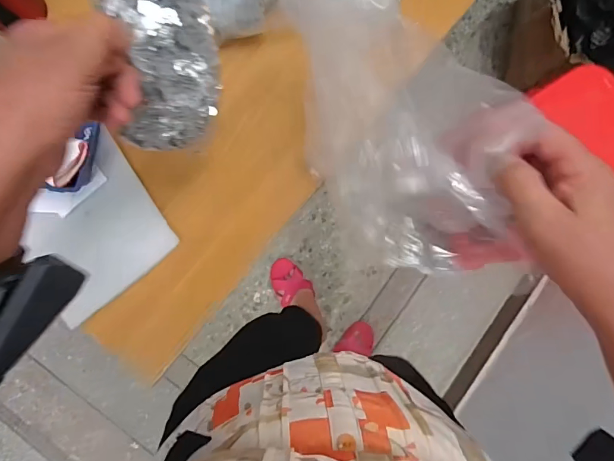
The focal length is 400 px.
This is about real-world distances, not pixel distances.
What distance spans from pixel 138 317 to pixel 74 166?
23.6 centimetres

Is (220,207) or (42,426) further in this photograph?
(42,426)

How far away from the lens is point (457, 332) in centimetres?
134.8

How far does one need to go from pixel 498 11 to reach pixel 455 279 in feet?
3.137

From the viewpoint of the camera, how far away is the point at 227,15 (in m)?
0.523

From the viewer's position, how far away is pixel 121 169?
0.610 metres

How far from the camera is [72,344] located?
1407 millimetres

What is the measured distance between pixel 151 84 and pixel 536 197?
0.274 metres

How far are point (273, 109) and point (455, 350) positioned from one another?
107.3cm

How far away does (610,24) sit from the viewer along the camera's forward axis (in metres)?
1.108

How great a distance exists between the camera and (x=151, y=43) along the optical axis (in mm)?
263

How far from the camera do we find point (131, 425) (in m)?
1.267

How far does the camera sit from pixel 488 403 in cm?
119.6

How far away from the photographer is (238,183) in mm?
598

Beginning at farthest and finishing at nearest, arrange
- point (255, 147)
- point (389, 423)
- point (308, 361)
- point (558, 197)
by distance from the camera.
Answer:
point (255, 147), point (308, 361), point (389, 423), point (558, 197)

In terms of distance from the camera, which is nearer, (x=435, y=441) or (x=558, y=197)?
(x=558, y=197)

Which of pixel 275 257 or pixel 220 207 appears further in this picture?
pixel 275 257

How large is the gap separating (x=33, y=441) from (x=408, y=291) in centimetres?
138.3

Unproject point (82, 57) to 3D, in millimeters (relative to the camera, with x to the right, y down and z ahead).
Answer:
(-127, -98, 213)

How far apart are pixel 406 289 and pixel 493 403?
378mm

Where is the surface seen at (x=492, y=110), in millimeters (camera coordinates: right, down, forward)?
(135, -89, 298)

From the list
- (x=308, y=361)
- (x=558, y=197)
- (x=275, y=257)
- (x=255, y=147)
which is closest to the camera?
(x=558, y=197)

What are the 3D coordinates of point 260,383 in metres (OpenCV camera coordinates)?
(-0.048, 0.150, 0.416)
